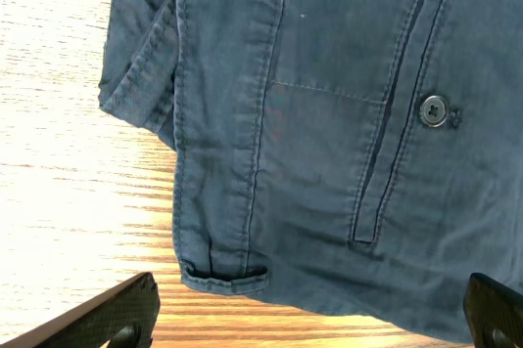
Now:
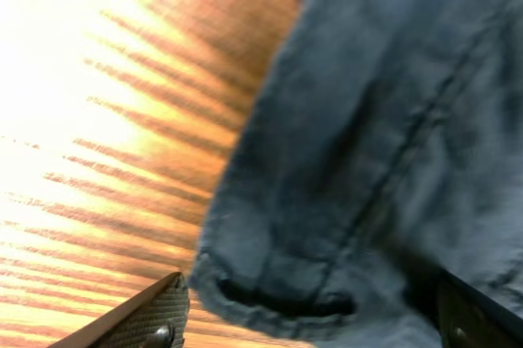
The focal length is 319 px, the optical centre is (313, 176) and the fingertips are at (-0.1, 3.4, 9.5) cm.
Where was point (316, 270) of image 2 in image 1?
[236, 255]
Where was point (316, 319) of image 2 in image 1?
[243, 279]
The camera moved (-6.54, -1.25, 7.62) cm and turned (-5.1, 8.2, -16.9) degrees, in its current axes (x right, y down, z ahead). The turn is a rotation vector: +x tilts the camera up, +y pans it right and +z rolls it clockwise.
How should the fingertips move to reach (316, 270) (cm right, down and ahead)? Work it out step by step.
Same point in image 1: (236, 255)
Lens distortion: small
Corrected for the turn = (236, 255) rotated by (5.1, -8.2, 16.9) degrees = (171, 196)
Disparity in x = 171 - 316 = -145 px
Pixels from centre = 171 - 313 = -142 px
Depth = (focal length * move right - pixels from centre * move ahead) / disparity = (319 * (-6.54) - (-142) * 7.62) / (-145) = (-2086.26 - (-1082.04)) / (-145) = -1004.22 / (-145) = 6.9 cm
Right of the camera = (x - centre x) * depth / focal length = (316 - 313) * 6.9 / 319 = 0.1 cm
Down from the camera = (y - centre y) * depth / focal length = (270 - 176) * 6.9 / 319 = 2.0 cm
From the fingertips = (right, down, depth) - fingertips = (0.1, 2.0, 6.9) - (-0.1, 3.4, 9.5) = (0.2, -1.4, -2.6) cm
Would closing now pinch that exact spot? no
